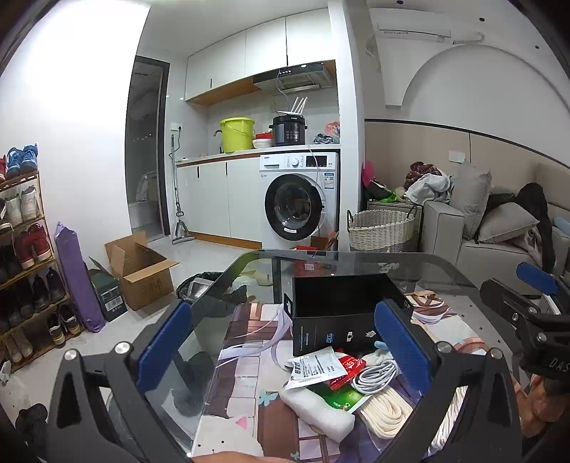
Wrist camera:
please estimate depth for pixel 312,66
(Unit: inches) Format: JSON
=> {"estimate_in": 56.1}
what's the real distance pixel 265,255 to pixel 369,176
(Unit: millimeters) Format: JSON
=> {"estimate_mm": 1201}
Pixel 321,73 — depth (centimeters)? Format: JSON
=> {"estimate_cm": 147.6}
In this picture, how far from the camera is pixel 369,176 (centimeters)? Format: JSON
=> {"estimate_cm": 153.4}
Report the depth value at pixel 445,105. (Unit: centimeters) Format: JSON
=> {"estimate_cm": 128.9}
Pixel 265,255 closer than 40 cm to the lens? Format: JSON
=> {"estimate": false}
